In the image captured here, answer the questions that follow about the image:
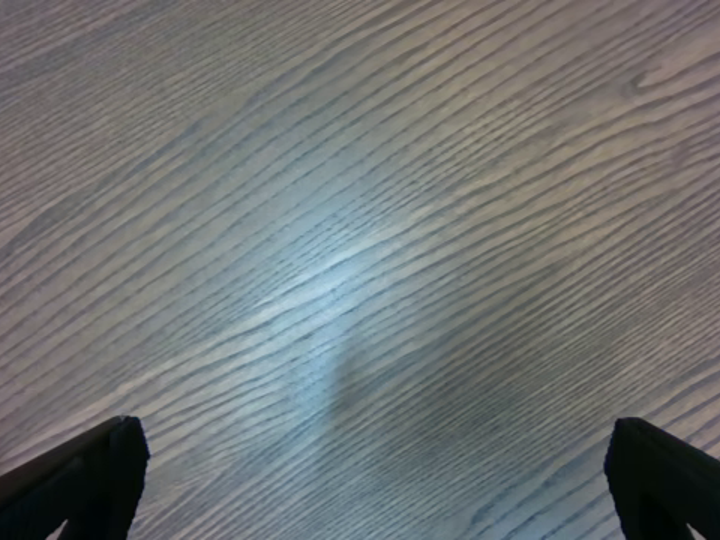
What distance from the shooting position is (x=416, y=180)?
0.966 ft

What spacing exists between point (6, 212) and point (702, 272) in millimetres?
425

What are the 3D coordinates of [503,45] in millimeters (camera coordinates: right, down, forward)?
(90, -140, 301)

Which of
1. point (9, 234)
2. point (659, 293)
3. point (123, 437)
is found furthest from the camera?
point (9, 234)

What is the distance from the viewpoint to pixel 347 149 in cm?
29.8

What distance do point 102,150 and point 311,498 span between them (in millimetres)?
246

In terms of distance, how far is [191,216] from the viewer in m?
0.299

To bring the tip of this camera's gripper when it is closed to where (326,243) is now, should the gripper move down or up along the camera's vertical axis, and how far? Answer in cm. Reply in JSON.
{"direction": "up", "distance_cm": 5.0}

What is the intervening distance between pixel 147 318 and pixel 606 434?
27.7 cm

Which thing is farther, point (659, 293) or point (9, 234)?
point (9, 234)

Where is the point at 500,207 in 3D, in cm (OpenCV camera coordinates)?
(8.4, -3.7, 29.0)

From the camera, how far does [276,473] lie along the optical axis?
0.280 meters

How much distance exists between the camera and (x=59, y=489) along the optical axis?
72 millimetres

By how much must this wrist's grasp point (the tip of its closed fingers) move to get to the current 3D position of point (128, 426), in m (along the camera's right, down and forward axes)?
(-0.045, -0.005, -0.004)

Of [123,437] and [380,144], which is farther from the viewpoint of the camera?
[380,144]

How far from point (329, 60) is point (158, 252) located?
15.9 cm

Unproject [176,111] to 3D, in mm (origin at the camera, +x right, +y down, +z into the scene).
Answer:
(-115, -99, 306)

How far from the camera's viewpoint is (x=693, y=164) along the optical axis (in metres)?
0.288

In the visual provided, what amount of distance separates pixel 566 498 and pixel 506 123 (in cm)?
22.2

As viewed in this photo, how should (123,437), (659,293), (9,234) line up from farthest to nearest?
(9,234) → (659,293) → (123,437)

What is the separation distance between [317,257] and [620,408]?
19.6 centimetres

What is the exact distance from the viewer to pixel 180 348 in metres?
0.291

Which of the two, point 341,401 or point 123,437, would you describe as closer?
point 123,437

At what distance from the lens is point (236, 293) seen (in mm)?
293

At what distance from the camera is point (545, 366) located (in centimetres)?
28.0

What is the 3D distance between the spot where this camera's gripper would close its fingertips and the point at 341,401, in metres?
0.193

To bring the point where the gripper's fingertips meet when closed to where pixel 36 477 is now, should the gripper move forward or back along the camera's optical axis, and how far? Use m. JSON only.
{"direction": "back", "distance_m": 0.026}
